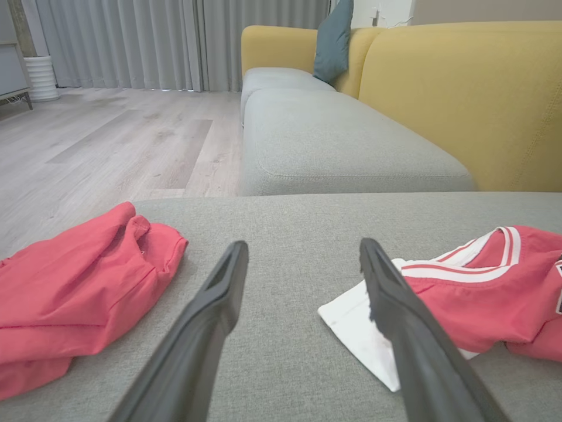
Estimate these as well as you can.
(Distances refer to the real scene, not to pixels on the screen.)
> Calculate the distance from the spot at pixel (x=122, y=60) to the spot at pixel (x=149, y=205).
3.65 m
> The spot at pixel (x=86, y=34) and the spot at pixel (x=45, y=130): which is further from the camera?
the spot at pixel (x=86, y=34)
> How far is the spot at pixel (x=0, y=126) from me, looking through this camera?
1.98 m
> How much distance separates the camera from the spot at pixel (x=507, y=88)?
0.63 m
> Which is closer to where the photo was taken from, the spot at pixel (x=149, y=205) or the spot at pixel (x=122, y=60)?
the spot at pixel (x=149, y=205)
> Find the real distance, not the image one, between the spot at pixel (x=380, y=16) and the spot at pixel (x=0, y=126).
2.69 m
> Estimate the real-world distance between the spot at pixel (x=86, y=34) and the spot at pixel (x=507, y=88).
3.94 m
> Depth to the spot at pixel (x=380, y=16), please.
1.98 m
